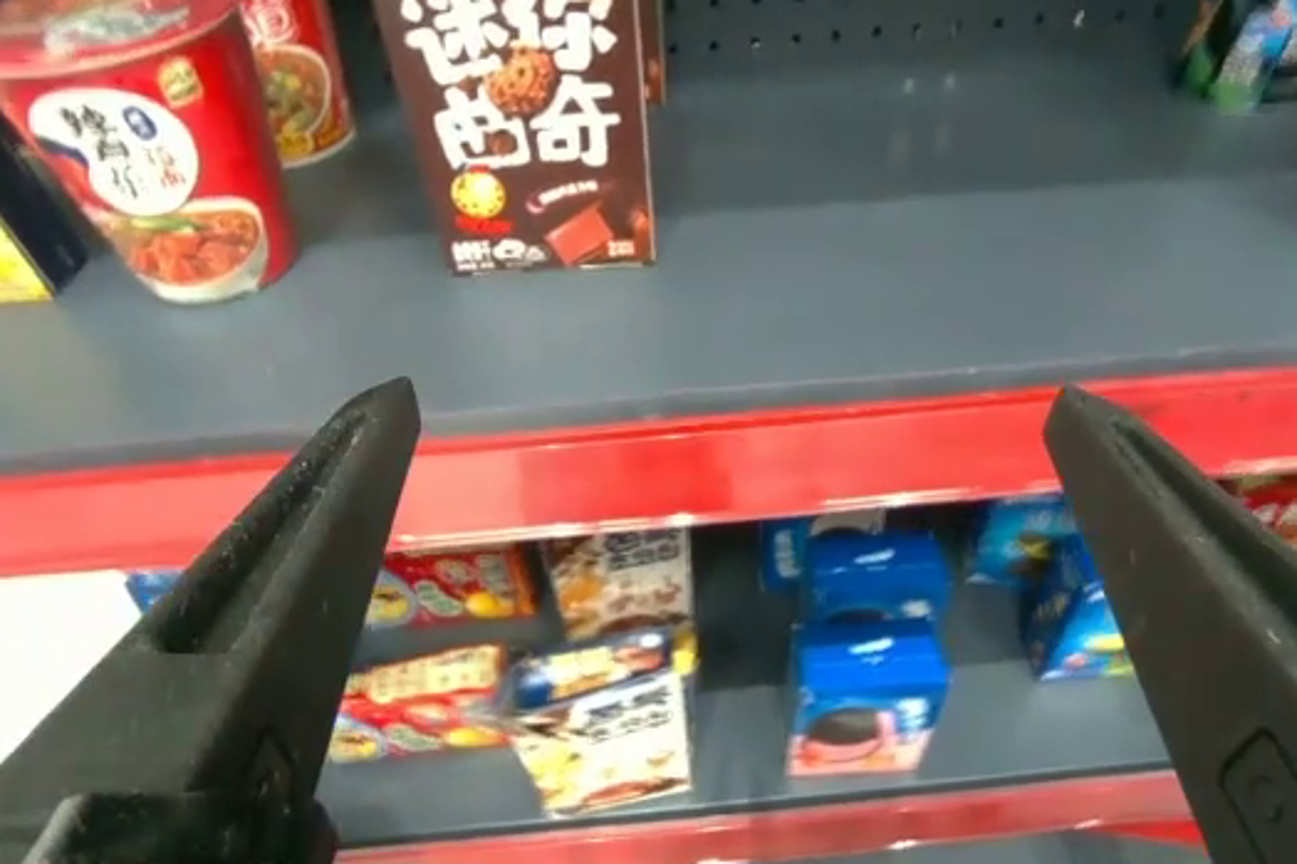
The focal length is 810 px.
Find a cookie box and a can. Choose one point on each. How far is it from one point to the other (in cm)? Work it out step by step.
Cookie box: pixel (870, 667), depth ~ 51.1 cm
Can: pixel (120, 82), depth ~ 26.2 cm
Gap in the image plane ~ 39.8 cm
Depth gap = 51.1 - 26.2 = 24.9 cm
Distance = sqrt(gap in the image plane**2 + depth gap**2) = sqrt(39.8**2 + 24.9**2) = 46.9 cm
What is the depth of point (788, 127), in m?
0.414
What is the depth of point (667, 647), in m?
0.501
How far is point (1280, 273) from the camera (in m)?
0.325
